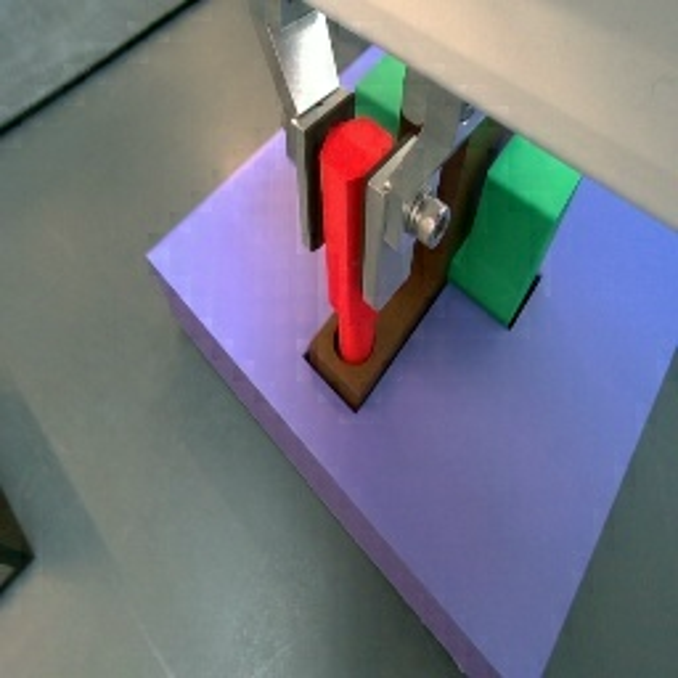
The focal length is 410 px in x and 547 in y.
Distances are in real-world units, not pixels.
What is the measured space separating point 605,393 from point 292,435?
0.471 ft

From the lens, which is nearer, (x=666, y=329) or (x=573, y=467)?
(x=573, y=467)

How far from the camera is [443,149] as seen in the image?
0.349ft

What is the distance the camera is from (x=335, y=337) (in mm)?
192

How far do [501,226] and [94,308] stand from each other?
0.256 m

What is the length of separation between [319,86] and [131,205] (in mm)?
239

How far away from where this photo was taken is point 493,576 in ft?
0.519

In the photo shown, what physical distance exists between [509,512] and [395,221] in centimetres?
10.7

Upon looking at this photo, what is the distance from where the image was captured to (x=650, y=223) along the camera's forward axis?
225 mm

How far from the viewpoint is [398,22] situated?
7.9cm

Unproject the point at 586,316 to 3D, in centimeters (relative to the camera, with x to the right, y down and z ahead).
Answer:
(12.6, -0.8, 20.3)

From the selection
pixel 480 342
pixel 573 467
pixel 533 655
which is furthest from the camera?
pixel 480 342

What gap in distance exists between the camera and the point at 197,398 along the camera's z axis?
25.1 cm

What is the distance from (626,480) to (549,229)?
135 millimetres

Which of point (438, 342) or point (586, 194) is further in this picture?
point (586, 194)

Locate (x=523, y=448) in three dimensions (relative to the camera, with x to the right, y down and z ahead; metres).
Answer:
(0.083, 0.036, 0.178)

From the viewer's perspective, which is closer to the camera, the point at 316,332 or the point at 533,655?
the point at 533,655

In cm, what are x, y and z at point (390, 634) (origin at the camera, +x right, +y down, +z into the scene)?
(2.9, 10.8, 19.9)

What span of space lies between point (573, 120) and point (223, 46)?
1.323 feet

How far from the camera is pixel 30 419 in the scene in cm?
24.8

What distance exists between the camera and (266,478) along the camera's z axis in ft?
0.757

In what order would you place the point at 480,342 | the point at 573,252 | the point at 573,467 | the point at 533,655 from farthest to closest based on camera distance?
the point at 573,252 > the point at 480,342 > the point at 573,467 > the point at 533,655

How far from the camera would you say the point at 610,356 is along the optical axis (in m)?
0.194
